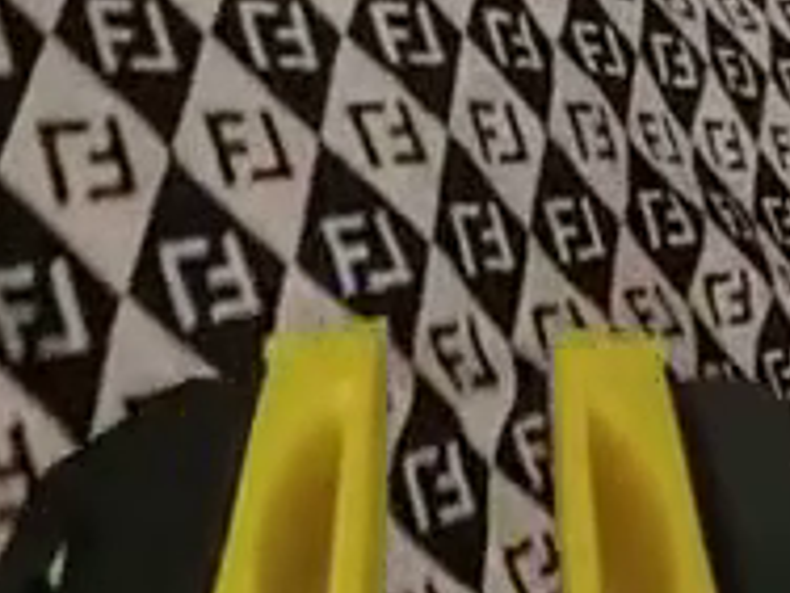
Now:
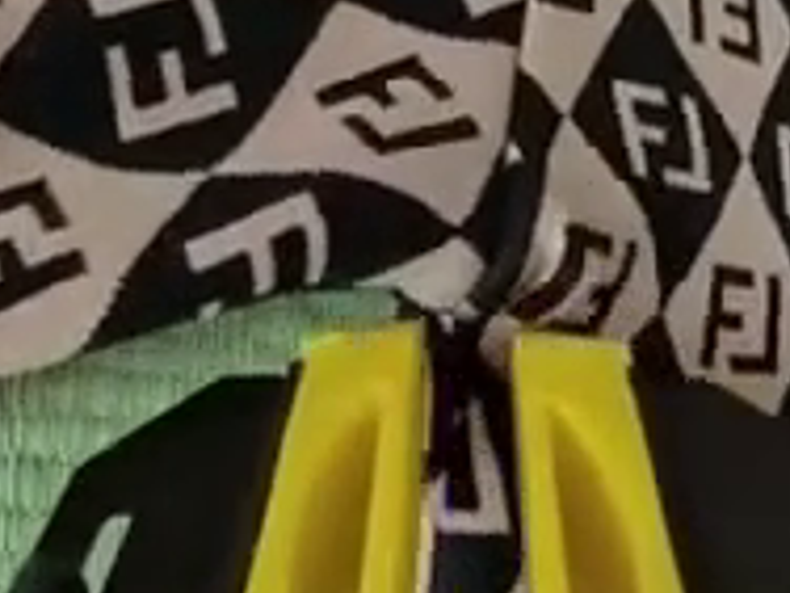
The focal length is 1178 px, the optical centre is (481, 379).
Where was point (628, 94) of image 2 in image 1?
out of view
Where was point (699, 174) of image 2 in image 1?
out of view
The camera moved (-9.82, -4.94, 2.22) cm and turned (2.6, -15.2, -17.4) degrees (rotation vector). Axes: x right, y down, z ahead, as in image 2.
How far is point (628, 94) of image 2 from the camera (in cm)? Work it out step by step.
Same point in image 1: out of view, so can't triangulate
Estimated depth ≈ 22.8 cm
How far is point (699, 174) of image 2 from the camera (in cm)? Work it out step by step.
Same point in image 1: out of view, so can't triangulate
Estimated depth ≈ 24.0 cm
